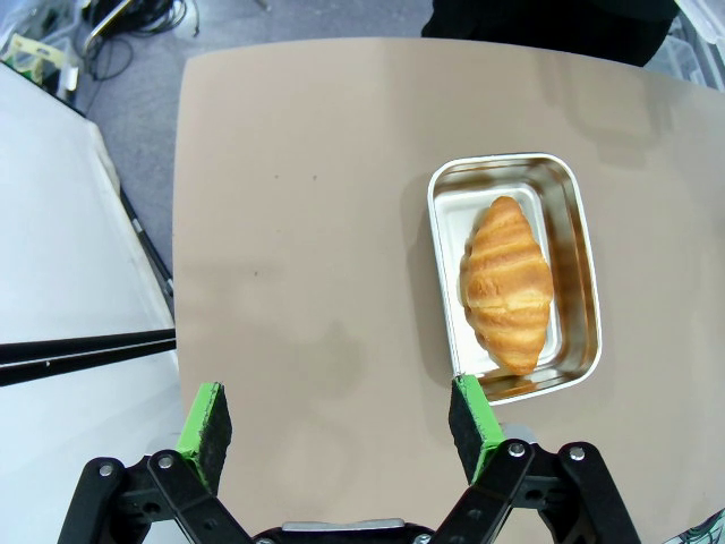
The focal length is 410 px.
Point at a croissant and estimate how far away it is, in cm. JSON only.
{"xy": [506, 282], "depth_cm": 29.3}
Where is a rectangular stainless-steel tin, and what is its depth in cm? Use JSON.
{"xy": [465, 186], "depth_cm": 33.7}
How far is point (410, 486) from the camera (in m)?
0.340
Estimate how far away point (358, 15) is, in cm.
124.7
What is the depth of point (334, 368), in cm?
34.3
